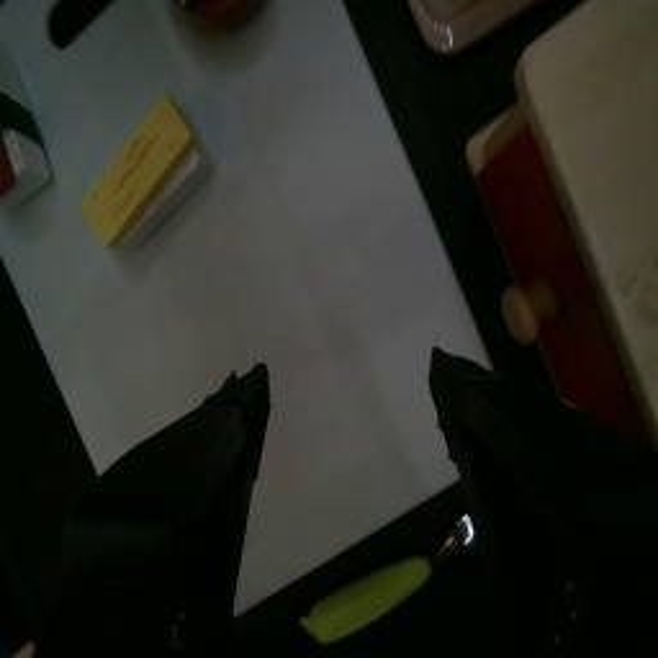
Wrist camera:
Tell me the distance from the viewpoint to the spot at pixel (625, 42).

145 millimetres

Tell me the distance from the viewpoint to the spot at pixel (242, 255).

272 millimetres

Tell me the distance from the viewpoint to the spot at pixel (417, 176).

256 millimetres

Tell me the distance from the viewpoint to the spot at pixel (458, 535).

263 millimetres

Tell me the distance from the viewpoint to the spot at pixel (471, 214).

253 millimetres

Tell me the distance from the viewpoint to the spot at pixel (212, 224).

274 millimetres

